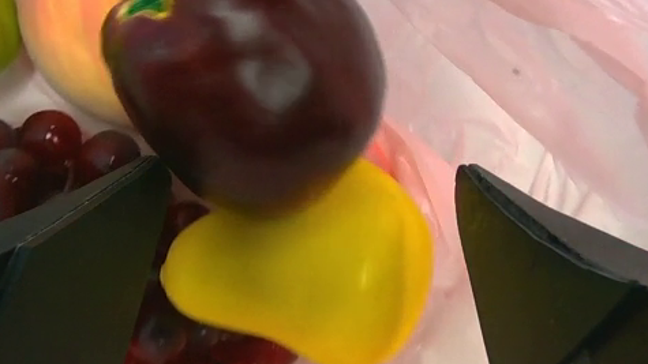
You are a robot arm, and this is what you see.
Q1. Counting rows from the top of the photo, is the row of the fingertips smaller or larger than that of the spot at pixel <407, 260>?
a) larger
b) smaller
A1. b)

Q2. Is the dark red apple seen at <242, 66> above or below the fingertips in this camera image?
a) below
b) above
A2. b)

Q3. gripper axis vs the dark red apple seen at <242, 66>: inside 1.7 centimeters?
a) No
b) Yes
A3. a)

